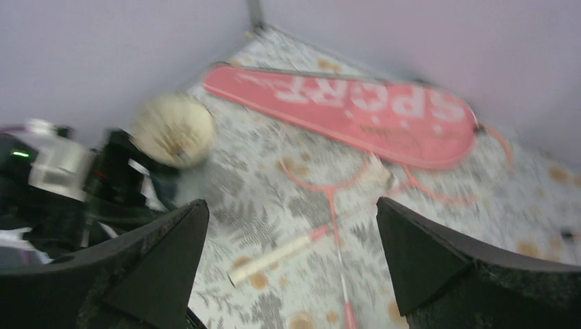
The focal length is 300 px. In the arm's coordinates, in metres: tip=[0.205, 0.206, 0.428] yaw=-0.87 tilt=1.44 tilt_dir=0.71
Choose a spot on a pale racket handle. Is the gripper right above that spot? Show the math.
Pale racket handle: at (240, 273)
Spot straight below the gripper: (314, 310)
Gap right in the picture ≈ -0.129 m
Gap up in the picture ≈ 0.058 m
Picture right, in the arm's axes = (cos(yaw), sin(yaw)) = (cos(-0.87), sin(-0.87)) = (0.645, -0.764)
Picture up, in the arm's axes = (-sin(yaw), cos(yaw)) = (0.764, 0.645)
Move = gap right * picture right + gap up * picture up = -0.129 * (0.645, -0.764) + 0.058 * (0.764, 0.645) = (-0.039, 0.136) m
Target = tip + move = (0.205, 0.206) + (-0.039, 0.136) = (0.166, 0.342) m
Distance to move = sqrt((-0.039)^2 + 0.136^2) = 0.141 m
Lined up (within 0.02 m)? 0.141 >= 0.02, so no
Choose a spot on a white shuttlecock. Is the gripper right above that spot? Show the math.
White shuttlecock: at (174, 129)
Spot straight below the gripper: (314, 310)
Gap right in the picture ≈ -0.110 m
Gap up in the picture ≈ 0.103 m
Picture right, in the arm's axes = (cos(yaw), sin(yaw)) = (cos(-0.87), sin(-0.87)) = (0.645, -0.764)
Picture up, in the arm's axes = (-sin(yaw), cos(yaw)) = (0.764, 0.645)
Move = gap right * picture right + gap up * picture up = -0.110 * (0.645, -0.764) + 0.103 * (0.764, 0.645) = (0.008, 0.150) m
Target = tip + move = (0.205, 0.206) + (0.008, 0.150) = (0.213, 0.356) m
Distance to move = sqrt(0.008^2 + 0.150^2) = 0.150 m
Lined up (within 0.02 m)? 0.150 >= 0.02, so no
